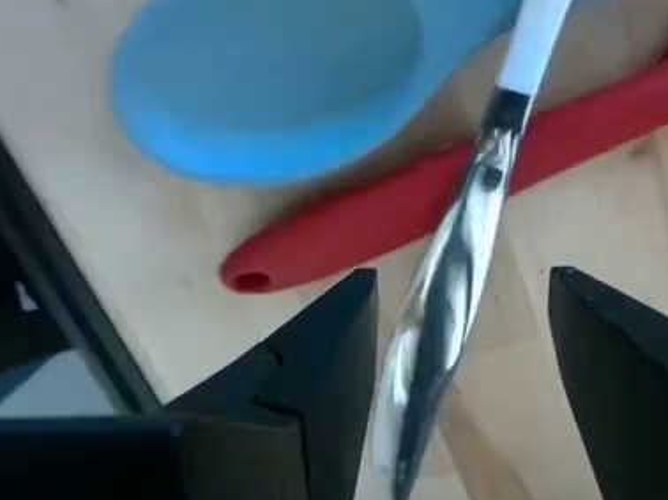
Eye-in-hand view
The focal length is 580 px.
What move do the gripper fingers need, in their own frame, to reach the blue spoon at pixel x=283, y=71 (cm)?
Travel 5 cm left, 4 cm up and 5 cm forward.
